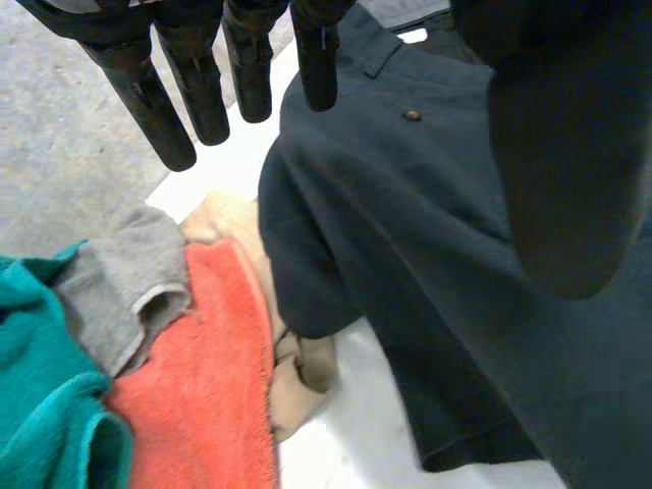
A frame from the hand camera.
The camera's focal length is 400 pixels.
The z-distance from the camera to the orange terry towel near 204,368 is 0.296 m.
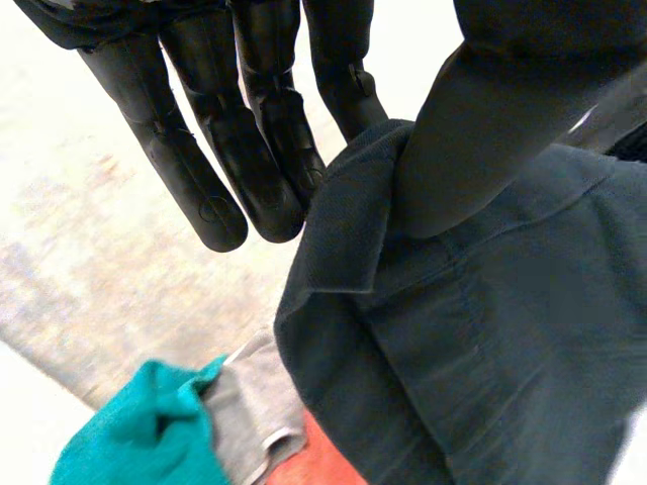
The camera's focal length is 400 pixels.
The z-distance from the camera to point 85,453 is 0.392 m.
